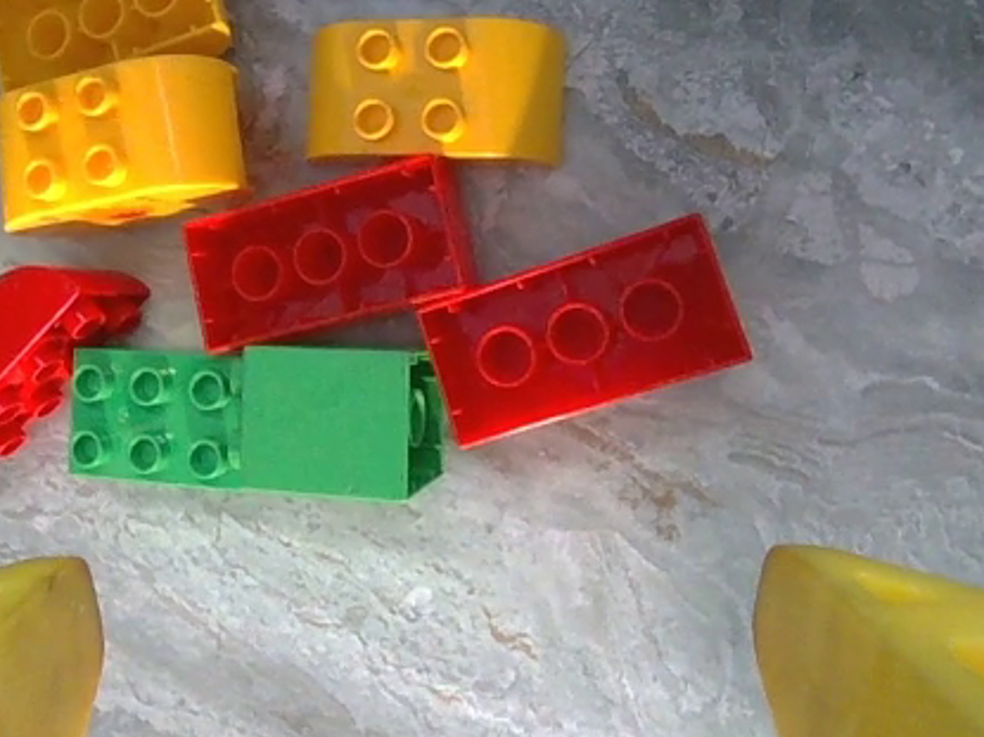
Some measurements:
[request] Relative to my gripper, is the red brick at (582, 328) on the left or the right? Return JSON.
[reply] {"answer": "right"}
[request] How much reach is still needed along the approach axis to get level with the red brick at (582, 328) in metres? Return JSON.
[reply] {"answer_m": 0.101}
